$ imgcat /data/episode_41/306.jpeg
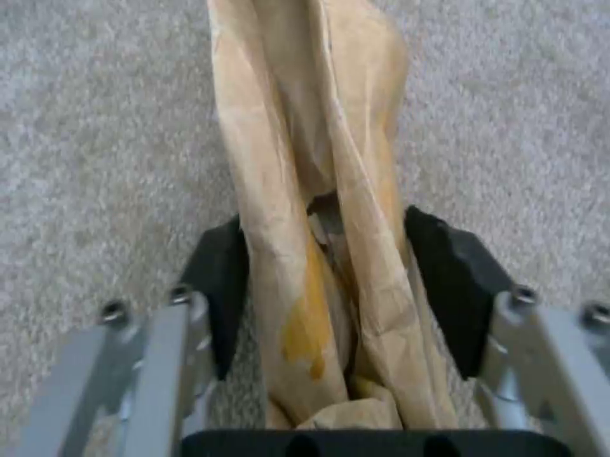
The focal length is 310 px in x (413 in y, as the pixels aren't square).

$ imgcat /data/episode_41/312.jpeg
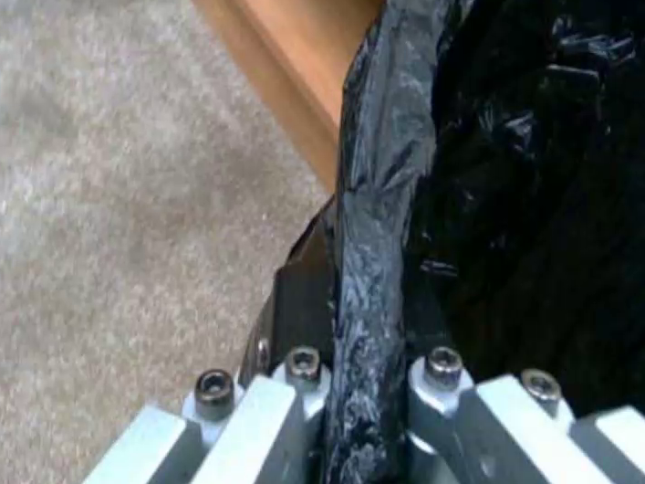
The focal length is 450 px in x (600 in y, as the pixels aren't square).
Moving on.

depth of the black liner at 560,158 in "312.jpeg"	19.0 cm
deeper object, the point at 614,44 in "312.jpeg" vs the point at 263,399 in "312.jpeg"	the point at 614,44 in "312.jpeg"
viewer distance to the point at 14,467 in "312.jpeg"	27.6 cm
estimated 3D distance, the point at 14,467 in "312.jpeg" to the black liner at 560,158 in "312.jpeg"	34.1 cm
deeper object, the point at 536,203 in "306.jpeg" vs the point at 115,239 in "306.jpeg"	the point at 536,203 in "306.jpeg"
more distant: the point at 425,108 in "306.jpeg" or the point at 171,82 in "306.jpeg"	the point at 425,108 in "306.jpeg"
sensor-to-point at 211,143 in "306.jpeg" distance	15.8 cm
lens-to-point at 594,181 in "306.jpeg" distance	19.6 cm
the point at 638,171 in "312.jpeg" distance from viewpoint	18.4 cm
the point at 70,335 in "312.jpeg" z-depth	32.4 cm
